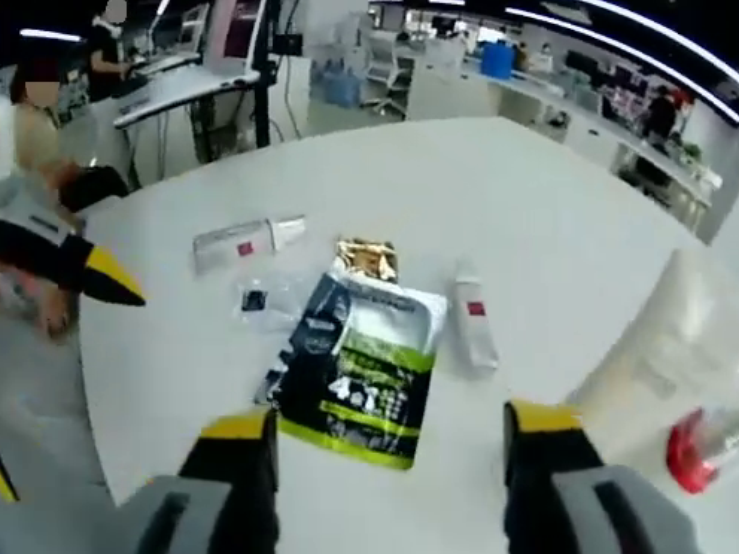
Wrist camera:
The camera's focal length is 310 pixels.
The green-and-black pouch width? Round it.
roughly 11cm
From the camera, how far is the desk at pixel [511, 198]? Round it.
Estimated at 47cm.
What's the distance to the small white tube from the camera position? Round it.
Roughly 23cm.
